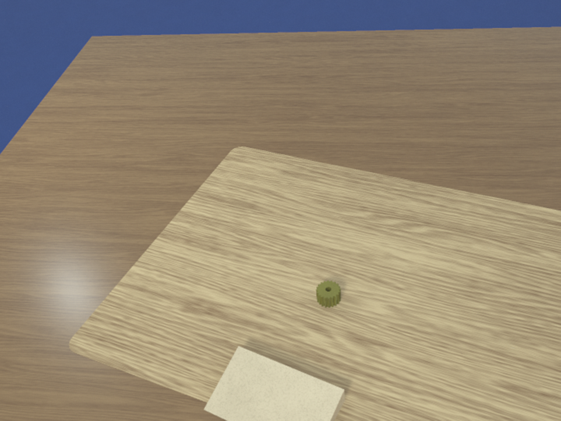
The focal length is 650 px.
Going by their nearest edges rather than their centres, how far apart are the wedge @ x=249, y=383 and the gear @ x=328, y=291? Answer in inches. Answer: 4
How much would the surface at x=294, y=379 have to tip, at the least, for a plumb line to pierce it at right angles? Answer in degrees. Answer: 15
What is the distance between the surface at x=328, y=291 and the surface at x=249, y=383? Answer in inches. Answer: 6
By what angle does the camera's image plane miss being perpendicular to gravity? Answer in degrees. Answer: 50
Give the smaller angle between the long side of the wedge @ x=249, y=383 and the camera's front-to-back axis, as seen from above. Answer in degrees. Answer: 57
